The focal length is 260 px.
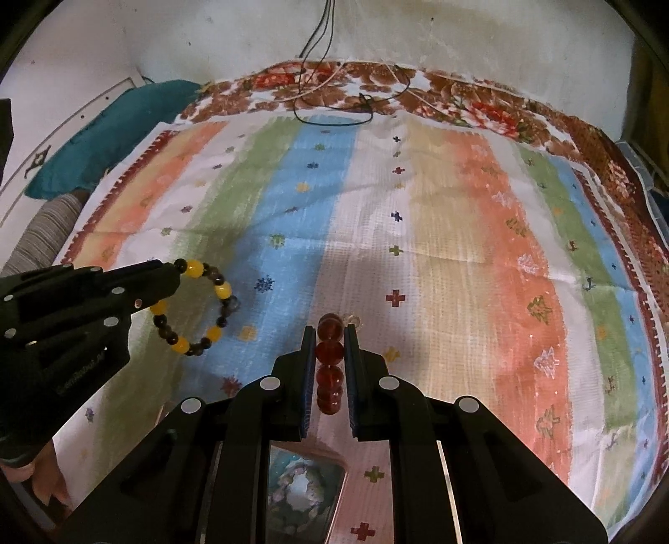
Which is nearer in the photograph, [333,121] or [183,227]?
[183,227]

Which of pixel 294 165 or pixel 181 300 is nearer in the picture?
pixel 181 300

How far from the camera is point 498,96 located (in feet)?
1.77

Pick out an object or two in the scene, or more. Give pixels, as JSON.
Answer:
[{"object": "red bead bracelet", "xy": [329, 364]}, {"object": "yellow-and-dark bracelet", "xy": [197, 310]}]

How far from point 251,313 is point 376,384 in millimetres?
205

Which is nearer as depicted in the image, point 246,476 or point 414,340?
point 246,476

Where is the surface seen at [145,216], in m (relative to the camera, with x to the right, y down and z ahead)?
(-0.338, -0.102, 0.362)

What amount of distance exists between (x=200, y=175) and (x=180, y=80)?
2.089ft

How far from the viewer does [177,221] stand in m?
0.34

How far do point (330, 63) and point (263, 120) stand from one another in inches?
14.45

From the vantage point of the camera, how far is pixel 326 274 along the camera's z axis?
0.913 ft

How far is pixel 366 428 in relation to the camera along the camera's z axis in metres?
0.07

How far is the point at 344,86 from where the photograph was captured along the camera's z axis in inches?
23.91

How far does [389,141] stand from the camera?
436 mm

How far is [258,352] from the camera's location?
9.19 inches

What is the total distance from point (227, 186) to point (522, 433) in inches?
20.49

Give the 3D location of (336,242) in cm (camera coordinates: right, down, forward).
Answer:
(0.3, -3.6, 30.1)

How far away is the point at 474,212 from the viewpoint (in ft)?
1.07
